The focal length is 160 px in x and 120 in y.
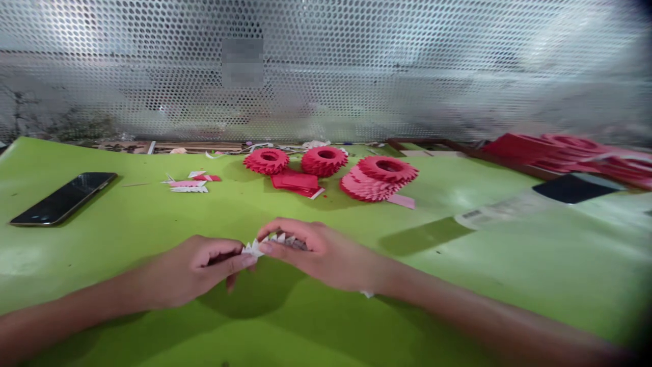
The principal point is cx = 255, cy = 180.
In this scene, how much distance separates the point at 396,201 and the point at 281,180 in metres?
0.243

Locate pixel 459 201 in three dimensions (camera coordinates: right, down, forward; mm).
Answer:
(425, 58, 338)

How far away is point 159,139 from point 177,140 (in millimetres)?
53

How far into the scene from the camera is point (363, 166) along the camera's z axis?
0.302 meters

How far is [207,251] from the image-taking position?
0.173m

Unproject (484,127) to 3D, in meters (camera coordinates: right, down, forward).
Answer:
(1.069, -0.329, 0.753)

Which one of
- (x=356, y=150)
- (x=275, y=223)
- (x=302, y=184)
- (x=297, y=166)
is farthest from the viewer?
(x=356, y=150)

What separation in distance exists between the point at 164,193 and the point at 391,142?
708 millimetres

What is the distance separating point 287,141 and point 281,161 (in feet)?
0.833

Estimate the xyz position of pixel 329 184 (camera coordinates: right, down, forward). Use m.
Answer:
(0.173, 0.012, 0.379)

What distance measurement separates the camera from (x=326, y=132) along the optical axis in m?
0.795

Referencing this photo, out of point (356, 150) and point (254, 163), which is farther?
point (356, 150)

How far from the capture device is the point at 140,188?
34.6 cm

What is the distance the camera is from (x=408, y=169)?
0.294 metres

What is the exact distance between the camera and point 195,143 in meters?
0.536

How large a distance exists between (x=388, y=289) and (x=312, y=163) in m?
0.293

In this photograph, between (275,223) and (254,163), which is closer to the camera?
(275,223)

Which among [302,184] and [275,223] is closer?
[275,223]

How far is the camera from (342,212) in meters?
0.309

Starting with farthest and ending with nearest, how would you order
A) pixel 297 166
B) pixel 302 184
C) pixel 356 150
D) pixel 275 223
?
pixel 356 150 > pixel 297 166 > pixel 302 184 > pixel 275 223

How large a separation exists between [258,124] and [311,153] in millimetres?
486

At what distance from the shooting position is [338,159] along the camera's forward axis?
35.7 cm

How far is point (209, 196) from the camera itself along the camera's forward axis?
33.1 centimetres
